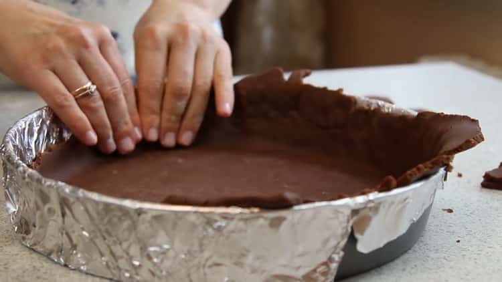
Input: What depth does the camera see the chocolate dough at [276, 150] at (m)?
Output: about 0.638 metres
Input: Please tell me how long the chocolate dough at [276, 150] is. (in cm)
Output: about 27.0 centimetres
